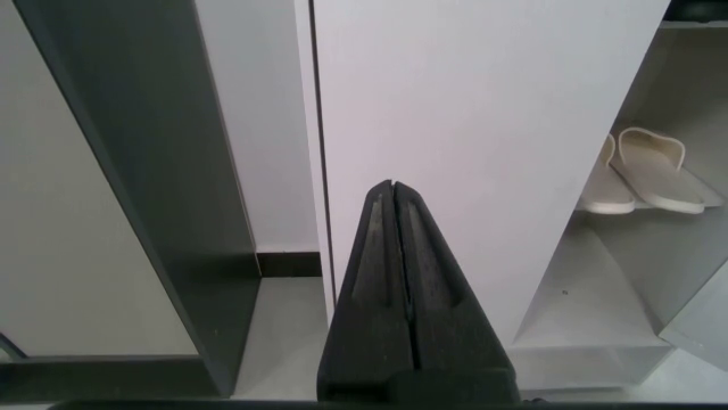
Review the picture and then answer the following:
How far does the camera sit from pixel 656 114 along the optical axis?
1.783 ft

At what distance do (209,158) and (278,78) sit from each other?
149 millimetres

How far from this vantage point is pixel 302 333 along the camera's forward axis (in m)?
0.709

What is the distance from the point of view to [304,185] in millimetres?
663

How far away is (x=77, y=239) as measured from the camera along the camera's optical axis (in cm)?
37.6

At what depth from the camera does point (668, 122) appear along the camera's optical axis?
0.523 m

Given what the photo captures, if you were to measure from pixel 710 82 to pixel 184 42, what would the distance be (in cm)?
63.3

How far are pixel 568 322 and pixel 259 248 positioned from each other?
551mm

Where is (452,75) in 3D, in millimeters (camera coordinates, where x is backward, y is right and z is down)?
(-275, 66, -97)

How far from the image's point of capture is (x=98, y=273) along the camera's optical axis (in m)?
0.410

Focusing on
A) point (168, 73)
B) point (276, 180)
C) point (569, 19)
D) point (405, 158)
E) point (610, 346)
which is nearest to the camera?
point (569, 19)

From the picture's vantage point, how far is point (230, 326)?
614 millimetres

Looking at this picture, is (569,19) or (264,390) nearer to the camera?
(569,19)

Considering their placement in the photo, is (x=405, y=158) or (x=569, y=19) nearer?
(x=569, y=19)

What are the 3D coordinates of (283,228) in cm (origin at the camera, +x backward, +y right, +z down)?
(-72.7, -14.7, 3.5)

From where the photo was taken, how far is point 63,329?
0.478 m

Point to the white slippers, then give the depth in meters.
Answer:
[650, 171], 0.468 meters

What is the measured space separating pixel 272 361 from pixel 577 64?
62.6cm
